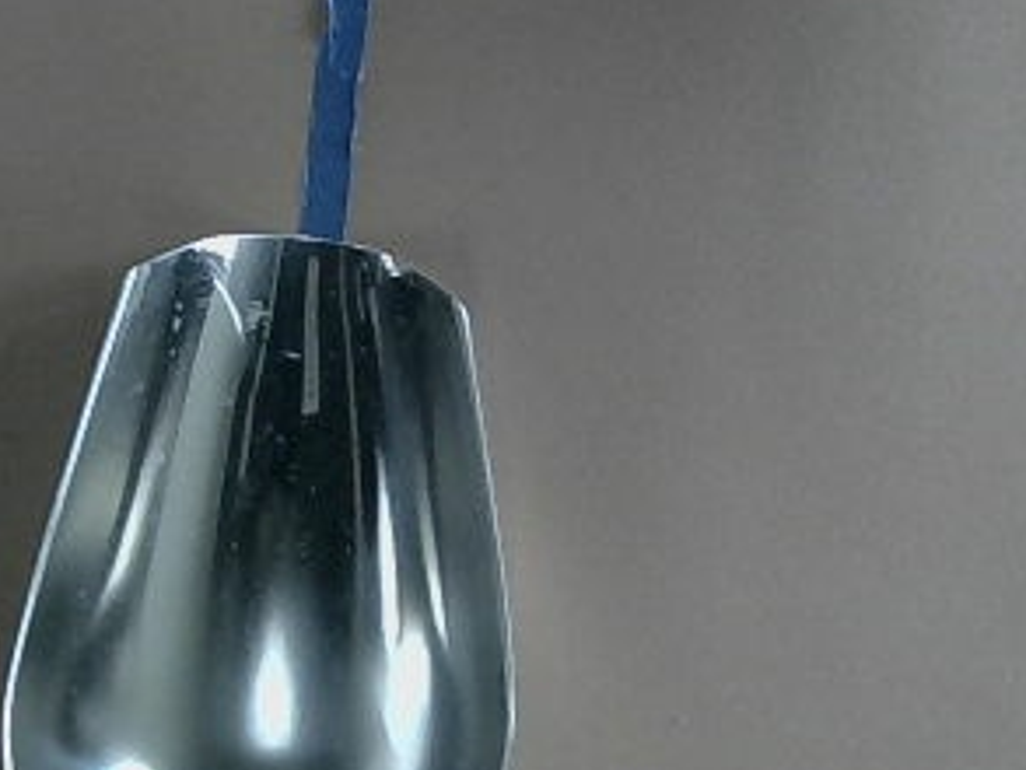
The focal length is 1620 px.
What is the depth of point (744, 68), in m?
0.352
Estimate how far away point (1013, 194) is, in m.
0.355
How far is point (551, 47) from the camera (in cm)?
35.0
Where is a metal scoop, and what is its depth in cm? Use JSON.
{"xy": [257, 698], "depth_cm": 32.0}
